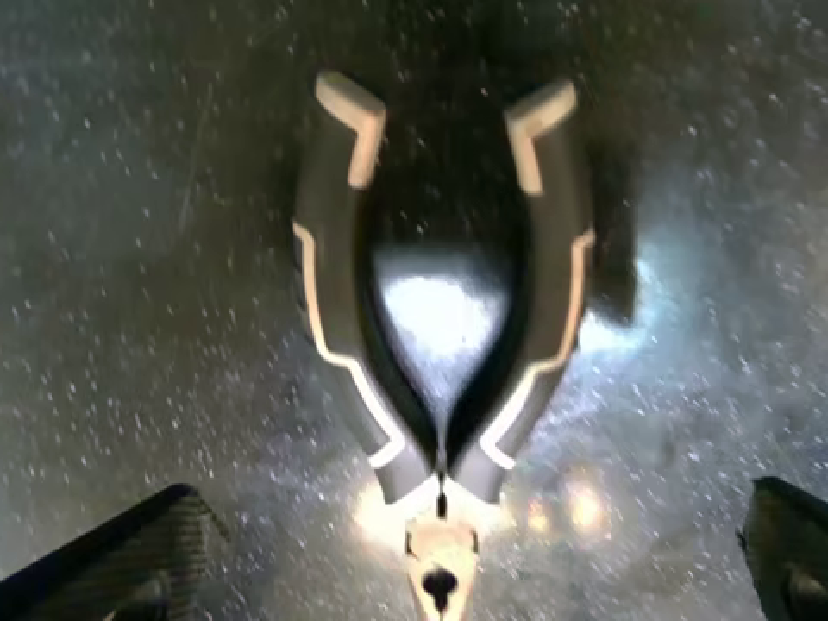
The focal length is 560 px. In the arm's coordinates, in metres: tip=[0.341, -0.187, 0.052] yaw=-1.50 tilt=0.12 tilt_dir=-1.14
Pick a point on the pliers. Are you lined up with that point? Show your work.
Pliers: at (440, 473)
Spot straight below the gripper: (454, 407)
Gap right in the picture ≈ -0.004 m
Gap up in the picture ≈ -0.019 m
Picture right, in the arm's axes = (cos(yaw), sin(yaw)) = (cos(-1.50), sin(-1.50)) = (0.071, -0.997)
Picture up, in the arm's axes = (-sin(yaw), cos(yaw)) = (0.997, 0.071)
Move = gap right × picture right + gap up × picture up = -0.004 × (0.071, -0.997) + (-0.019) × (0.997, 0.071) = (-0.019, 0.003) m
Goal = tip + move = (0.341, -0.187) + (-0.019, 0.003) = (0.322, -0.184) m
Distance to move = √((-0.019)² + 0.003²) = 0.019 m
Lined up (within 0.02 m)? 0.019 < 0.02, so yes
